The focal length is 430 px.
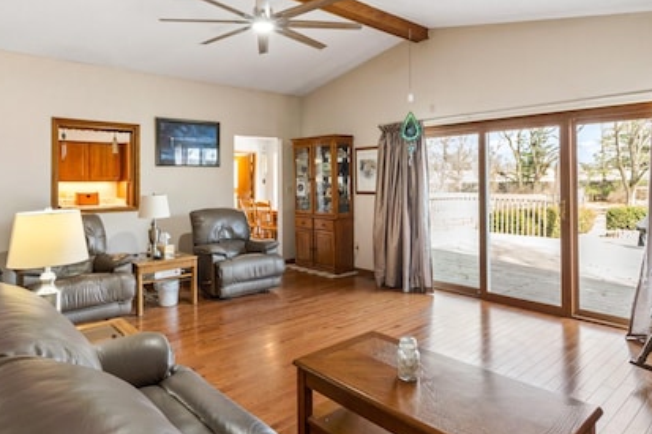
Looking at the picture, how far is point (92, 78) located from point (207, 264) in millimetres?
2567

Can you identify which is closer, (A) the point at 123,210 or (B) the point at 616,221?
(B) the point at 616,221

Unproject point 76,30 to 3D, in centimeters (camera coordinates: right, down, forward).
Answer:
(-245, -183, 395)

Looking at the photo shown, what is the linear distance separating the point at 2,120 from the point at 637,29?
6100mm

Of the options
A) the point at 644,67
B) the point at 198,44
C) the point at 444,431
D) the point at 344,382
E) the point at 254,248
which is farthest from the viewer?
the point at 254,248

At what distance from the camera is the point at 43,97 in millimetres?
4465

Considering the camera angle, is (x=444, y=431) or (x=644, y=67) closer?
(x=444, y=431)

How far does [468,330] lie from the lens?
4089 millimetres

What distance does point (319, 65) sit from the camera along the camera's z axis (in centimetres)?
582

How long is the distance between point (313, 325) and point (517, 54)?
3.48m

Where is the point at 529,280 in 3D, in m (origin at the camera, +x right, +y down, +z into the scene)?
(2.22, 0.66, 4.93)

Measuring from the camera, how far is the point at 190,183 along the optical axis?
5790mm

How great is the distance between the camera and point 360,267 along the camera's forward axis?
641 centimetres

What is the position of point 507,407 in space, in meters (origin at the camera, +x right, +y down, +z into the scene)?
(0.74, 0.77, 1.89)

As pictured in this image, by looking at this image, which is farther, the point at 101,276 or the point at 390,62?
the point at 390,62

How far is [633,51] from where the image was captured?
3.75 m

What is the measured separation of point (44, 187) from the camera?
15.0 feet

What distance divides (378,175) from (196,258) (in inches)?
100

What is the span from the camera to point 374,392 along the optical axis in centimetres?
198

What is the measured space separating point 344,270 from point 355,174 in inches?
55.1

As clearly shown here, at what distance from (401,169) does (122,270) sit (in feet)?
11.1

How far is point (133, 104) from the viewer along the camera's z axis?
5.15 metres

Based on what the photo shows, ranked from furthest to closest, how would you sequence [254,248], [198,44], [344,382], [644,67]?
[254,248]
[198,44]
[644,67]
[344,382]
